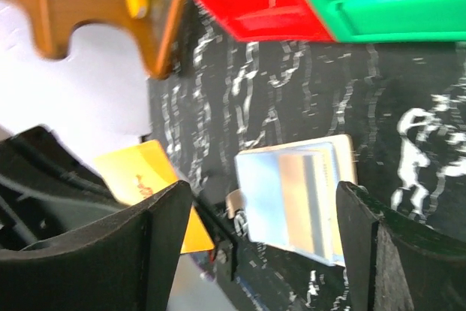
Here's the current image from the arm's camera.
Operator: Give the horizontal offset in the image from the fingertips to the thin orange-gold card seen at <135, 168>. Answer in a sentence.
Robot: Relative to the jaws, the side-to-side position of the thin orange-gold card seen at <135, 168> is 3.2 in to the left.
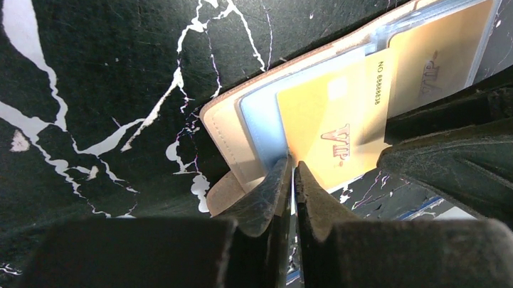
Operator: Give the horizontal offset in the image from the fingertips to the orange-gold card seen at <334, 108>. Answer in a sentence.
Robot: Relative to the jaws, the side-to-side position of the orange-gold card seen at <334, 108> is 0.8 in to the right.
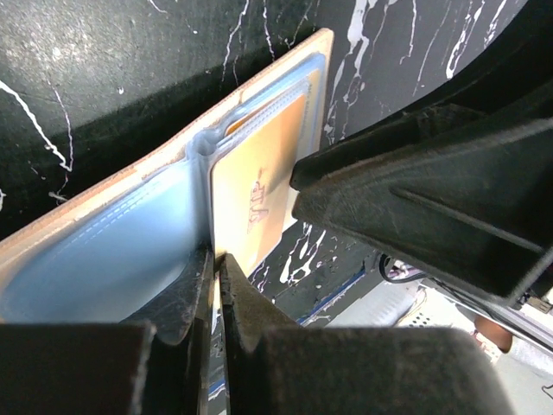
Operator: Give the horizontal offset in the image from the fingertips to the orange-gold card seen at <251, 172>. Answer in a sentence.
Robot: Relative to the jaws, the side-to-side position of the orange-gold card seen at <251, 172> is 0.6 in to the right.
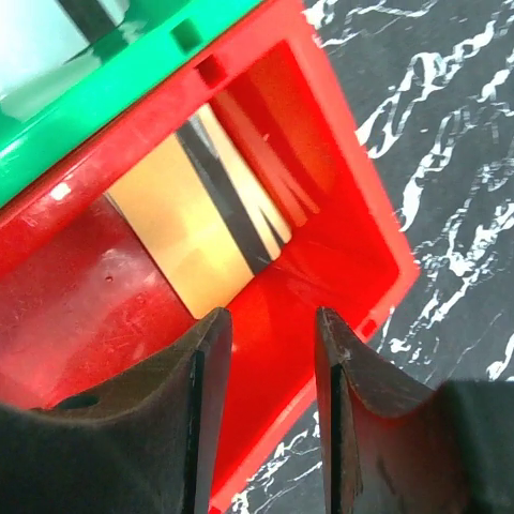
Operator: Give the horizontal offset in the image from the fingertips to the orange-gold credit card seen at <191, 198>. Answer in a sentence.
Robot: Relative to the jaws, the side-to-side position of the orange-gold credit card seen at <191, 198> is 1.4 in to the left.
